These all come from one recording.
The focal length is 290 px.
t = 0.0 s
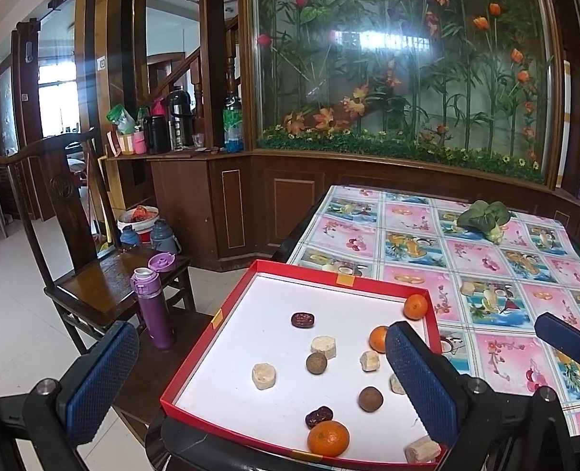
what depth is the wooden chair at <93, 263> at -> about 0.95m
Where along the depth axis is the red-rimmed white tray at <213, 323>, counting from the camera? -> about 0.31m
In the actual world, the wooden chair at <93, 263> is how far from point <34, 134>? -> about 2.72m
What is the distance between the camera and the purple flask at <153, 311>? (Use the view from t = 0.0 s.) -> about 0.59m
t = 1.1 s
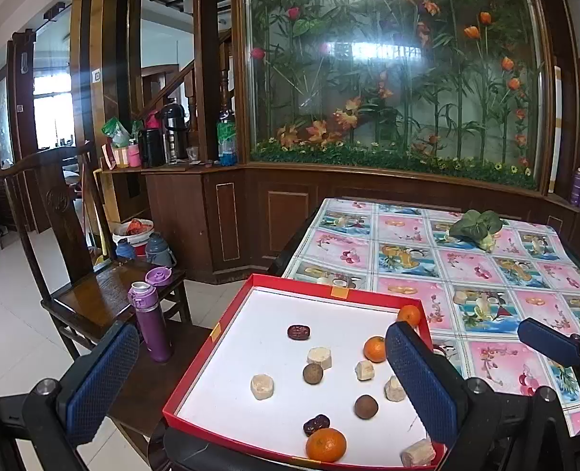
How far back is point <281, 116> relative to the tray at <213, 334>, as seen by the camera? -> about 1.21m
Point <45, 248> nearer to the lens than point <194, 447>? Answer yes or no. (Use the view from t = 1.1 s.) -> no
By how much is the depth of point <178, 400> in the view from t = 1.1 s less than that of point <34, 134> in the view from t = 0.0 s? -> 1.96m
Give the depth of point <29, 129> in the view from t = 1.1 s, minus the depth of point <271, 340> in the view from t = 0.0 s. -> 1.84m
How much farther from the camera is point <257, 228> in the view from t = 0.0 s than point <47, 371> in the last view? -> 0.81m
